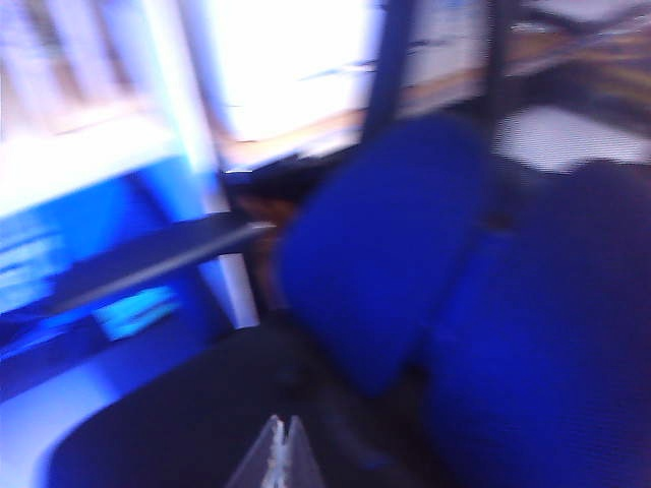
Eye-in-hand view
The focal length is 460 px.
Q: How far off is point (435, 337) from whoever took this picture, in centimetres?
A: approximately 47.4 centimeters
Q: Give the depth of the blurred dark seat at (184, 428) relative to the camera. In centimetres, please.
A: approximately 55.9 centimeters
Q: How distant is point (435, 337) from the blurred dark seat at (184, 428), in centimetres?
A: approximately 32.2 centimeters
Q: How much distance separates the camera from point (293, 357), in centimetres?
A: approximately 63.1 centimeters
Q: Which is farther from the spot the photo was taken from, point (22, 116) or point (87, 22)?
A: point (22, 116)
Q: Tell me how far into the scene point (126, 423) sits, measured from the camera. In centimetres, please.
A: approximately 56.7 centimeters
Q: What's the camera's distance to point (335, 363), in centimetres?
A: approximately 60.1 centimeters
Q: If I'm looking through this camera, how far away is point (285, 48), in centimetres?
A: approximately 57.9 centimeters
